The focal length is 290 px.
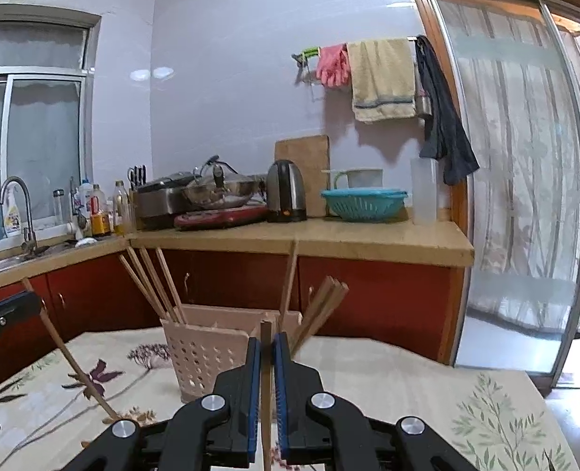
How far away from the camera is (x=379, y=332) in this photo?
2.071 ft

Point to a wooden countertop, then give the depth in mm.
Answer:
[358, 239], 633 mm

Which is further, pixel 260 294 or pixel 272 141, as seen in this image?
pixel 272 141

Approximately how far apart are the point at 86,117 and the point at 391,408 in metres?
1.954

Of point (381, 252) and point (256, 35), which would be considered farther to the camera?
point (256, 35)

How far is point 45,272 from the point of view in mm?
690

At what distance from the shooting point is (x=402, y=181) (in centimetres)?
107.7

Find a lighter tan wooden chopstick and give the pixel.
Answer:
(266,427)

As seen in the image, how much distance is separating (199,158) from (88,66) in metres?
1.052

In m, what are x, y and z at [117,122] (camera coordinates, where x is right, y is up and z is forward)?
(-1.036, 0.741, 1.468)

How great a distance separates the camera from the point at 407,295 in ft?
1.929

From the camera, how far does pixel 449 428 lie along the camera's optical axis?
0.913 feet

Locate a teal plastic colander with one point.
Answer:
[365,204]

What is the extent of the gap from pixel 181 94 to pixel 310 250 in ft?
4.700

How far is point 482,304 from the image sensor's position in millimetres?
1142

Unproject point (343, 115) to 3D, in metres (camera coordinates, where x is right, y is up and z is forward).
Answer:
(0.232, 0.511, 1.139)

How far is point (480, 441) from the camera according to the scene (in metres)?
0.241

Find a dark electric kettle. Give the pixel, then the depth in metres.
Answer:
[287, 192], 1.006 metres

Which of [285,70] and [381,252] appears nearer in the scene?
[381,252]

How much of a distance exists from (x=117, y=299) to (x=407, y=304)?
0.998 meters

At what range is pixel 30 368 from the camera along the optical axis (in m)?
0.391
